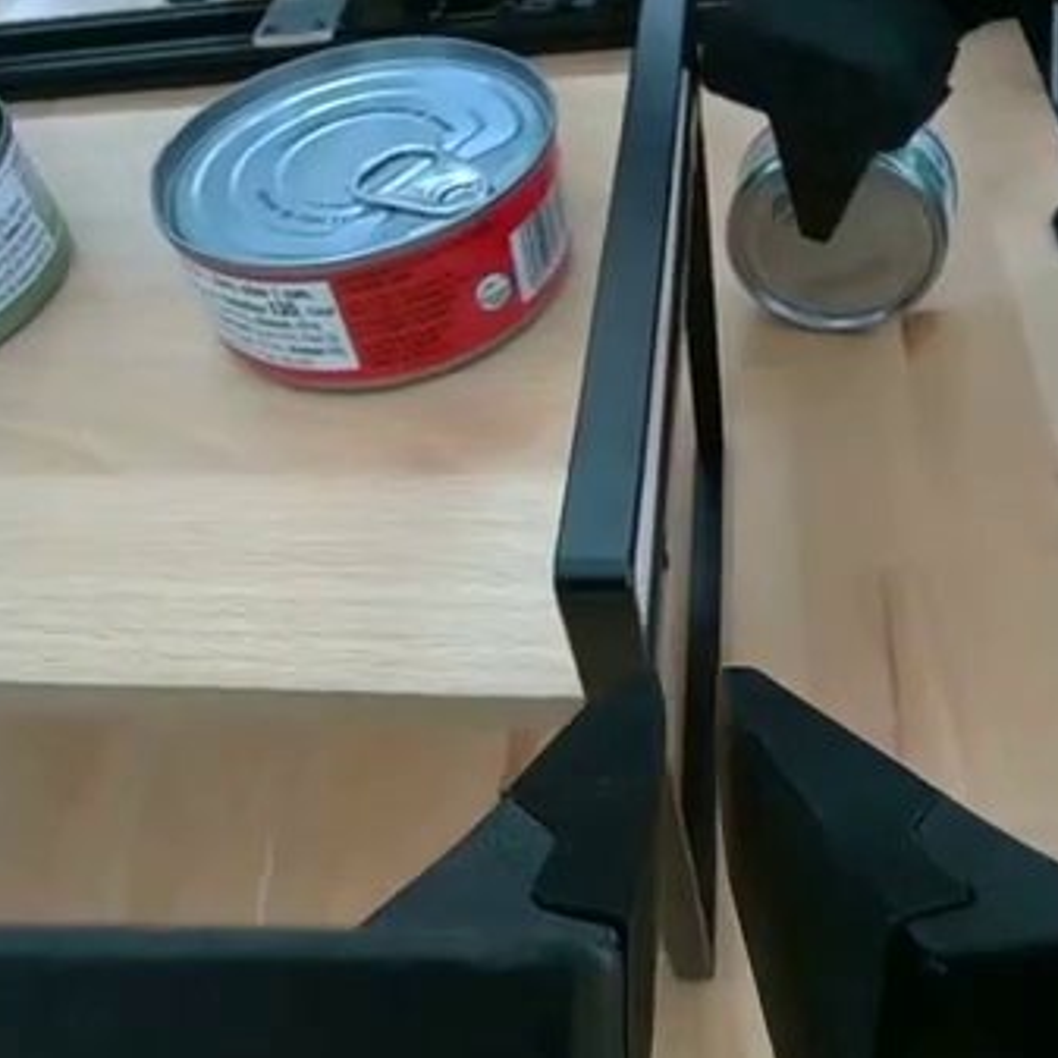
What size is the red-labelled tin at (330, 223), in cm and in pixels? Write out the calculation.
Real size ≈ 7.6 cm
Edges: (184, 253), (556, 178)
Size in pixels = √((556 - 184)² + (253 - 178)²) = 379 px
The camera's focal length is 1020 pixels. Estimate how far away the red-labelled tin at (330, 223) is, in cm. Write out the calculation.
Depth = focal length · real size / size in pixels = 1020 · 7.6 / 379 = 20.5 cm
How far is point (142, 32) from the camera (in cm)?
69.2
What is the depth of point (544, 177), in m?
0.208
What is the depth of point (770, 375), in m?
0.429
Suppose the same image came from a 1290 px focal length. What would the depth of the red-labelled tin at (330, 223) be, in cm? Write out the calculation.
Depth = focal length · real size / size in pixels = 1290 · 7.6 / 379 = 25.9 cm
